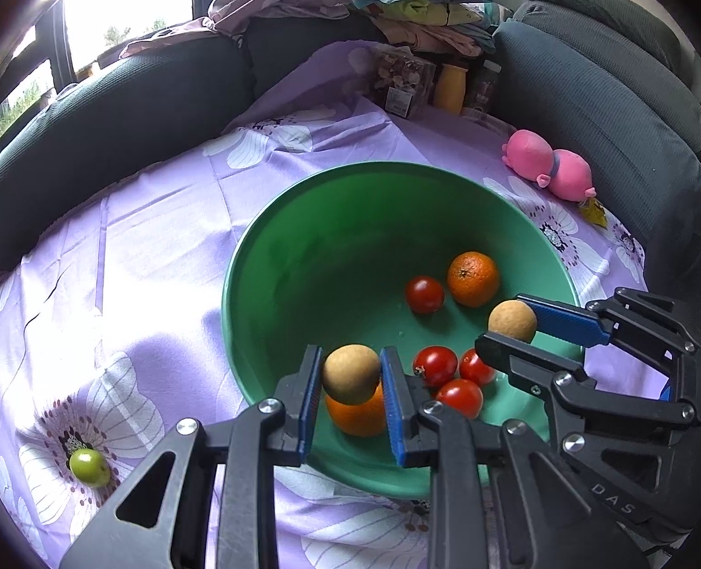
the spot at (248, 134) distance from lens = 13.0 in
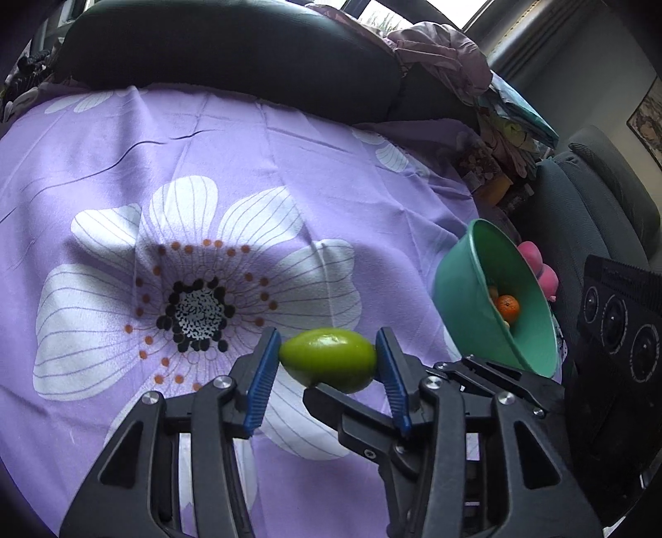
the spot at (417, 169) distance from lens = 16.9 in
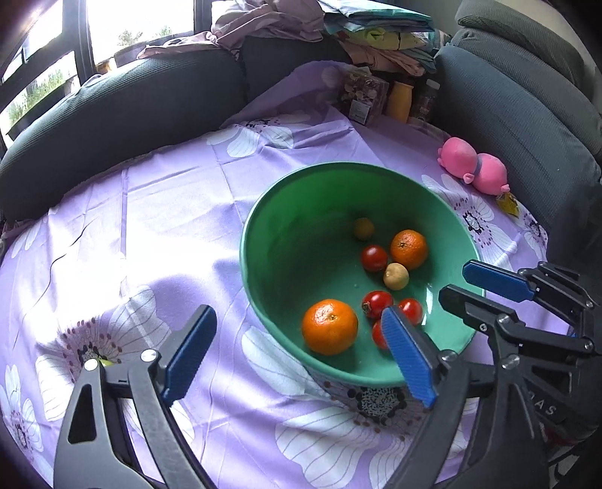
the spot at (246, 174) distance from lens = 12.4 in
